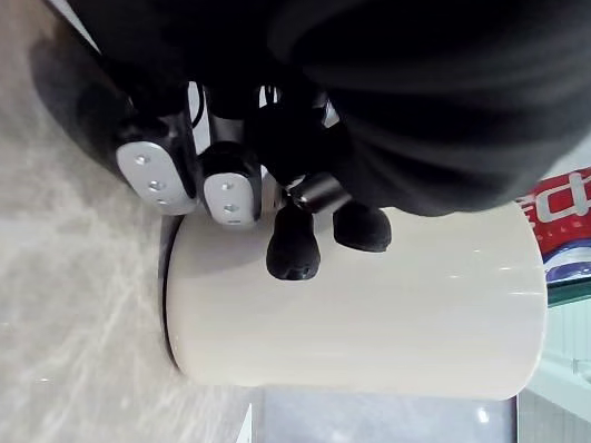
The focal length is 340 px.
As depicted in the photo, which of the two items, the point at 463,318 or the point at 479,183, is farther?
the point at 463,318

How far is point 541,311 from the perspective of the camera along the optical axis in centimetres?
14.4

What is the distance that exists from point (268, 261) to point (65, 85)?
7.6 centimetres

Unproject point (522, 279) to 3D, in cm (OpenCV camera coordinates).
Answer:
(9.6, 2.5, 14.5)

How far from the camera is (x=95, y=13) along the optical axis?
6.6 centimetres

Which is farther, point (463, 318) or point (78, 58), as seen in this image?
point (463, 318)

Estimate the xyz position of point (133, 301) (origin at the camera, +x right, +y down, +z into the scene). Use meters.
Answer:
(-0.059, 0.029, 0.121)

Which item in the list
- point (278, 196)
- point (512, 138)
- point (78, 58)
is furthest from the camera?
point (278, 196)

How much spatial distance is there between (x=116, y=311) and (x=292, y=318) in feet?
0.232

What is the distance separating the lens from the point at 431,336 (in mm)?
146

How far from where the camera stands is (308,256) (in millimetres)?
113

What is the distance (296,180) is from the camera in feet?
0.333

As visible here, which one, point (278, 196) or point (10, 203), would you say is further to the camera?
point (278, 196)

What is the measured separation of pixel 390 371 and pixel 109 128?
14.6 cm

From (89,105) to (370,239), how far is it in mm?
93

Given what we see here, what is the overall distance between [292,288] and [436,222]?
6.8 cm

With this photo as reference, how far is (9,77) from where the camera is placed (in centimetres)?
7.2

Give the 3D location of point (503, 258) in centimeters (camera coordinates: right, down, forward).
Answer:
(8.8, 1.6, 14.6)

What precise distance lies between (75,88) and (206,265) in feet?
0.274

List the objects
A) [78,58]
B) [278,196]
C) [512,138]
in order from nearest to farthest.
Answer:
1. [512,138]
2. [78,58]
3. [278,196]

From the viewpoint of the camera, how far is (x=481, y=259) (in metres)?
0.147

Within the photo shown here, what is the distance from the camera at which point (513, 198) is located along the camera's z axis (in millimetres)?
81

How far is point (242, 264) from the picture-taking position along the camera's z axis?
0.149m
